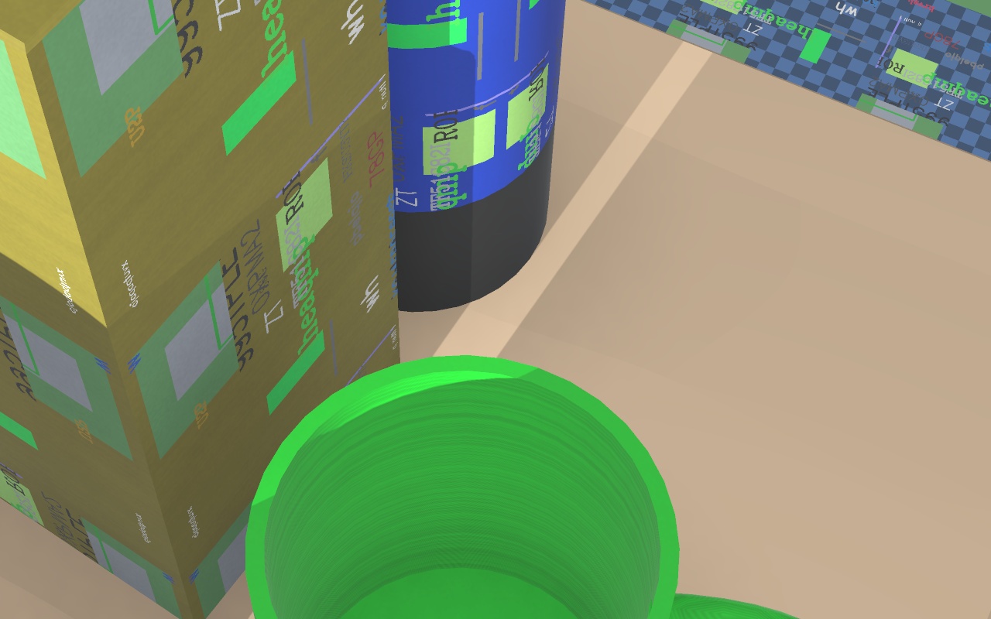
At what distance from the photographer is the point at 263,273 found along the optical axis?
0.327m

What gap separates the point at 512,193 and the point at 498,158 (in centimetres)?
1.7

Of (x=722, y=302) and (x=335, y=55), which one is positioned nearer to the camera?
(x=335, y=55)

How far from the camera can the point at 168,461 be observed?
1.091 ft

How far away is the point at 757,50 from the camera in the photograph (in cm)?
165.7

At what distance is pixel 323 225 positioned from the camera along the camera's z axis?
339 millimetres

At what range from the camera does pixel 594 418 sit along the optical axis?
32.0 cm

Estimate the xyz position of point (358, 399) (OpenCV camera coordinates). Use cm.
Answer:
(-2.3, 1.5, 32.1)

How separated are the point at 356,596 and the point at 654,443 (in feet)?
0.241

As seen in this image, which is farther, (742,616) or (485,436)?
(485,436)

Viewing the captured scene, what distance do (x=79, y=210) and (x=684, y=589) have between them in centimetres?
18.1

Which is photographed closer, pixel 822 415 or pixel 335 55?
pixel 335 55

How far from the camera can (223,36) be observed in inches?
10.69

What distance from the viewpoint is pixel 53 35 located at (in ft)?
0.767

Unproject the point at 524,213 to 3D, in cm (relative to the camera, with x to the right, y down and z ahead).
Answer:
(0.6, -2.1, 41.7)

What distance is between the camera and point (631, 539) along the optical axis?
33.4cm

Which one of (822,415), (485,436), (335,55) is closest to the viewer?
(335,55)

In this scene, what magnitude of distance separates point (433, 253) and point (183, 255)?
4.68 inches

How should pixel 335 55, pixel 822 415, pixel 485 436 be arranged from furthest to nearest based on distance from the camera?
pixel 822 415 > pixel 485 436 > pixel 335 55

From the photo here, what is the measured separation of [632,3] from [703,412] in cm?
129.6

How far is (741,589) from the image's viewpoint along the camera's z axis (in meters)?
0.398

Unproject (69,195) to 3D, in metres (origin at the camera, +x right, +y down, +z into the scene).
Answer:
(-0.056, -0.015, 0.257)

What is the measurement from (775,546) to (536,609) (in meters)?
0.053
